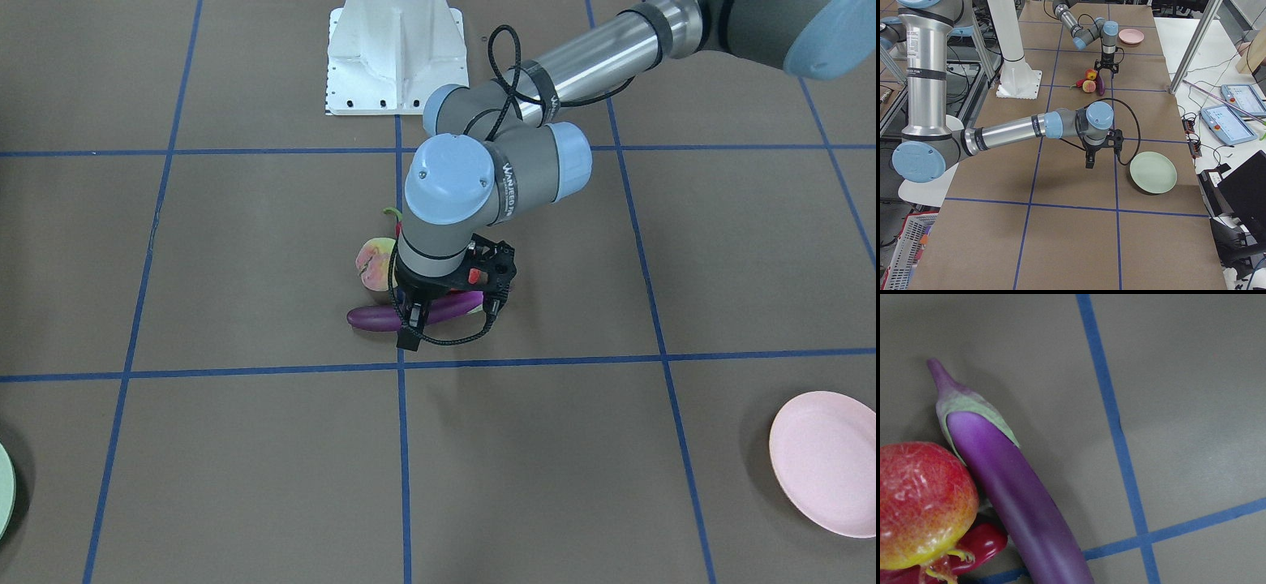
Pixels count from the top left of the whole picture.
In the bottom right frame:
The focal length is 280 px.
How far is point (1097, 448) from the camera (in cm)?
21.7
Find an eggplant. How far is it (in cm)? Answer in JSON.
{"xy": [1013, 493], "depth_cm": 18.2}
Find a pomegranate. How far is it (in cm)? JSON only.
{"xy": [921, 505], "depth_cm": 14.6}
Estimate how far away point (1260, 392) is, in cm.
21.9
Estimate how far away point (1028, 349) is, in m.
0.206
